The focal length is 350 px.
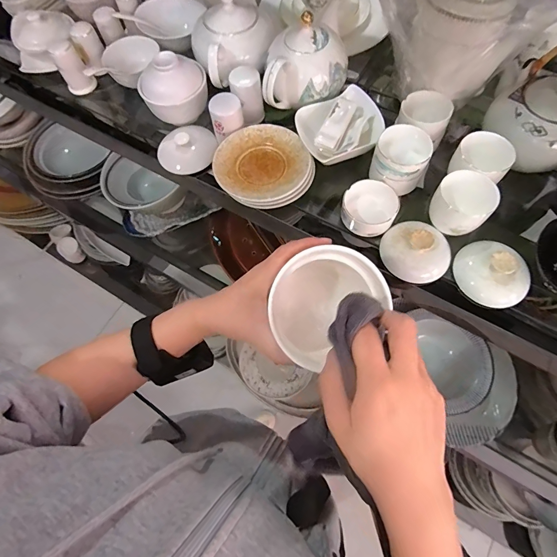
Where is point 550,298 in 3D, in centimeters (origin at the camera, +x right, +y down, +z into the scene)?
(53.6, 4.0, 68.1)

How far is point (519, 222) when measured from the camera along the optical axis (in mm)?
621

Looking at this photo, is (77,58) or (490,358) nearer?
(77,58)

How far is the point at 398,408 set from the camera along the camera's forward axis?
0.724ft

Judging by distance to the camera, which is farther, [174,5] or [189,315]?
[174,5]

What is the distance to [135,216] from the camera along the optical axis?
892mm

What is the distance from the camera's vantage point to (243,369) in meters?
1.129

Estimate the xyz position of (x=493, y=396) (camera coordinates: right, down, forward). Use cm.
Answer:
(42.2, 23.1, 67.9)

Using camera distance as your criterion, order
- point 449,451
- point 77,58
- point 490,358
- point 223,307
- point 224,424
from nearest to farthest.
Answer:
point 223,307 < point 224,424 < point 77,58 < point 490,358 < point 449,451

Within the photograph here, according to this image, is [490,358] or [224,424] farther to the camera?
[490,358]

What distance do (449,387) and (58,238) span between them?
1.485 meters

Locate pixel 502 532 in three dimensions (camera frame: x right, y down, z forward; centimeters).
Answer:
(70.3, 79.6, 108.6)

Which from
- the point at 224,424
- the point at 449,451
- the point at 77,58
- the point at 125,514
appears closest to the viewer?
the point at 125,514

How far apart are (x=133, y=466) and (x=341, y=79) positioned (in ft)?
1.905

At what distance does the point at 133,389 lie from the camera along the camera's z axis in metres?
0.367

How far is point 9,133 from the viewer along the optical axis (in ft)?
3.245

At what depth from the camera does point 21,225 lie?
4.853 ft

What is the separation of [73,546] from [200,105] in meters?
0.569

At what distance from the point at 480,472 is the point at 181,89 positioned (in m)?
1.132

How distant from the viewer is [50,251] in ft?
4.997

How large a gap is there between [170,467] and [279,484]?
0.205 metres

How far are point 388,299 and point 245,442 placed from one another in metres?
0.277

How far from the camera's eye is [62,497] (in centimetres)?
19.4
